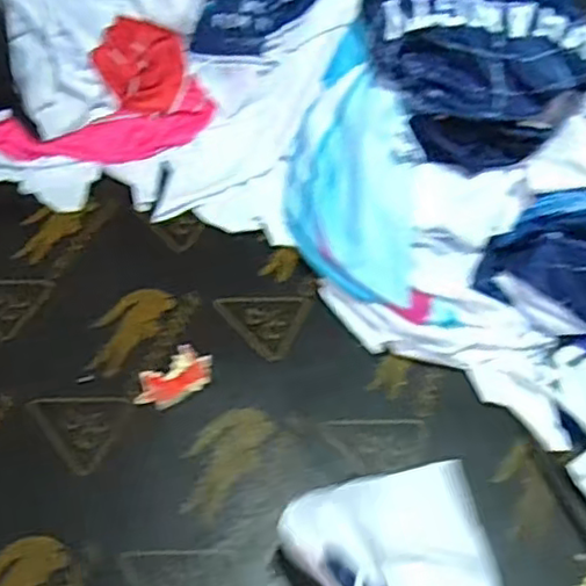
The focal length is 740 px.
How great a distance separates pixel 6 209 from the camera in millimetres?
795

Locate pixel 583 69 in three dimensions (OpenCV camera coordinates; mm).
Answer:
(271, -209, 708)

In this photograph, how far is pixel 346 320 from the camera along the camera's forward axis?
717 mm

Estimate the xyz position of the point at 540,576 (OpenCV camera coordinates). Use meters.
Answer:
(0.187, 0.215, 0.573)

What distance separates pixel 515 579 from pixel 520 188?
367 millimetres

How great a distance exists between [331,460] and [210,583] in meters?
0.14

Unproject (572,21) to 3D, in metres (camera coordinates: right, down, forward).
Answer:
(0.264, -0.257, 0.717)

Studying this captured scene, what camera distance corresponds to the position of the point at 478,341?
0.69 m

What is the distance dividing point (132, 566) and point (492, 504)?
0.29m

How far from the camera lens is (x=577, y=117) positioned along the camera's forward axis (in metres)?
0.74

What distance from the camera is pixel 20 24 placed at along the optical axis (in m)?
0.82

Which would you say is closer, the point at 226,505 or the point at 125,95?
the point at 226,505

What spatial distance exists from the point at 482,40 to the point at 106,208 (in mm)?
418

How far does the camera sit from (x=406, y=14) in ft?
2.36

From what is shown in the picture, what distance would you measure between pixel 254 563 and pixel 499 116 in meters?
0.45

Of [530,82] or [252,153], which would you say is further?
[252,153]

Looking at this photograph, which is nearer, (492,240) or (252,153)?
(492,240)

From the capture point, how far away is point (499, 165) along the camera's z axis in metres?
0.73

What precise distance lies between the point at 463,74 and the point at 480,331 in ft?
0.79

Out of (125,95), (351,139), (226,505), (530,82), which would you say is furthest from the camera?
(125,95)

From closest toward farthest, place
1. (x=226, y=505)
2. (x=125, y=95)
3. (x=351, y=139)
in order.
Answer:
(x=226, y=505) < (x=351, y=139) < (x=125, y=95)

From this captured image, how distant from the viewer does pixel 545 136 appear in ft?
2.38

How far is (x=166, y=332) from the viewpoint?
708 millimetres
